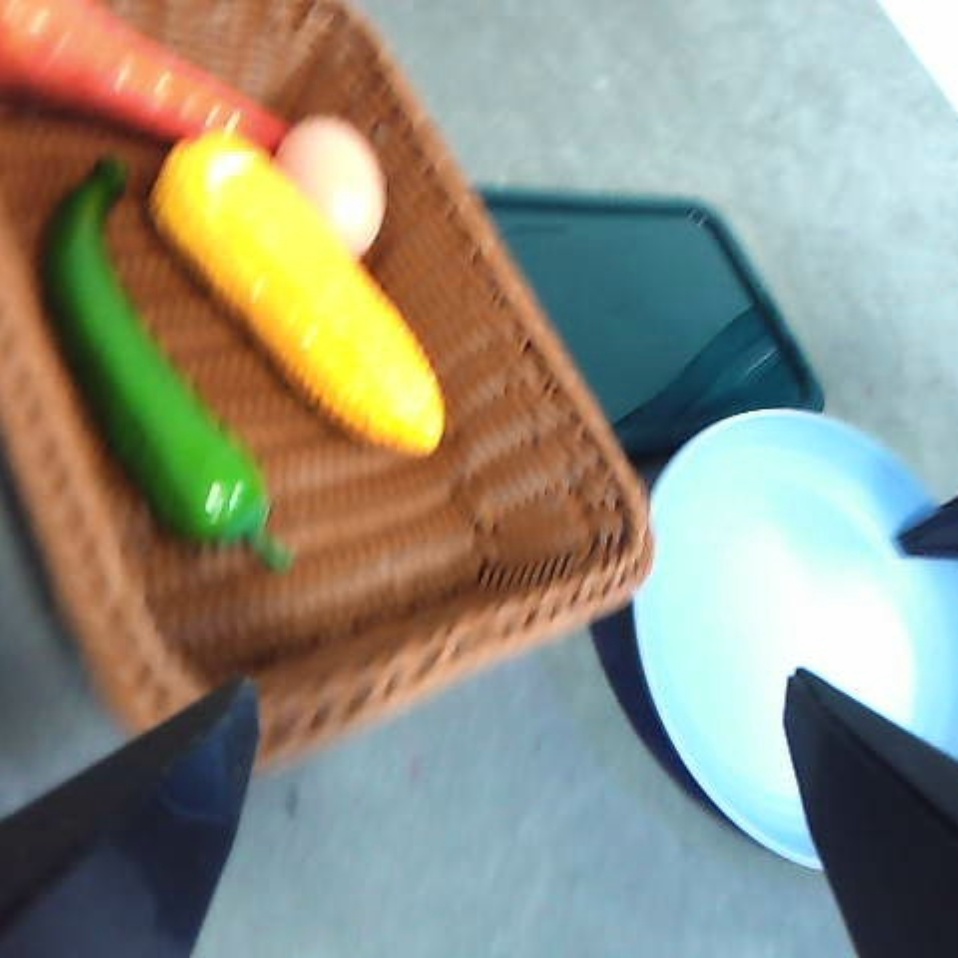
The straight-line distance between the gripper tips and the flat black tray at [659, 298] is 42.8 cm.
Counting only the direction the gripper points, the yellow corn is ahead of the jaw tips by 21.6 cm.
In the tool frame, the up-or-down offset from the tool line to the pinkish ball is 5.6 cm up.
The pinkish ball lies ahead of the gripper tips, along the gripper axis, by 27.5 cm.
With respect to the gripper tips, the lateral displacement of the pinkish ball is 7.7 cm left.
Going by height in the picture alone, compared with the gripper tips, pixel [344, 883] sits lower.
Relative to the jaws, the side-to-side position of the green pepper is 11.8 cm left.
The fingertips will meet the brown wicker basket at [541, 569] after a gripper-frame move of 0.6 cm right, 8.0 cm down and 20.2 cm forward.
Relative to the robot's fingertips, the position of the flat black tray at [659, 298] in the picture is higher.
